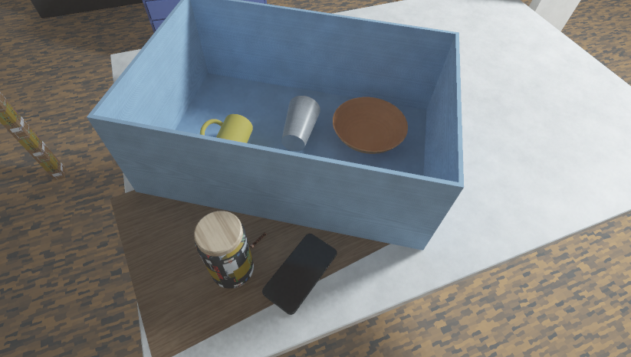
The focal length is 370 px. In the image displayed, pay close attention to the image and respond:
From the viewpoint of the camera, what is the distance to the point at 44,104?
2.151m

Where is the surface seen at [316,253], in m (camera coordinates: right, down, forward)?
(0.001, 0.142, 0.700)

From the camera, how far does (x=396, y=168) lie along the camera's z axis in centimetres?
83.0

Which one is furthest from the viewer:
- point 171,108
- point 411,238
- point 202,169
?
point 171,108

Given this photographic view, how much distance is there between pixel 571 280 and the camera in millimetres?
1639

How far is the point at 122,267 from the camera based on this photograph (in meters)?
1.602

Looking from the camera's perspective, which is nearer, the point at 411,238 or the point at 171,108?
the point at 411,238

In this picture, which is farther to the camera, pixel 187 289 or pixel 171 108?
pixel 171 108

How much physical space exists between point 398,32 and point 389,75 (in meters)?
0.113

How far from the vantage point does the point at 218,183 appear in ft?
2.219

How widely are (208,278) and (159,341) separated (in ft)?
0.407

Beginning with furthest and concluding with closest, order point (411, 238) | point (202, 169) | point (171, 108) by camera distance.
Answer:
point (171, 108)
point (411, 238)
point (202, 169)

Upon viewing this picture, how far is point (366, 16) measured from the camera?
1188 mm

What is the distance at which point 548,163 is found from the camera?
85.8 centimetres

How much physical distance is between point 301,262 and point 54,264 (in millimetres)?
1448

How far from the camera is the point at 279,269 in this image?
2.227 feet

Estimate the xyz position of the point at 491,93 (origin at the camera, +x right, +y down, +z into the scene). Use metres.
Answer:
(0.474, -0.228, 0.991)

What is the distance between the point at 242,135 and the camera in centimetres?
80.2

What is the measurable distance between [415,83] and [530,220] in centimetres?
39.5

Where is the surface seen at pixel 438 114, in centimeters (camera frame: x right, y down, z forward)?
(26.1, -13.5, 77.9)

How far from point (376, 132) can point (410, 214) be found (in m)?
0.312

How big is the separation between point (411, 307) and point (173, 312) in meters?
1.157
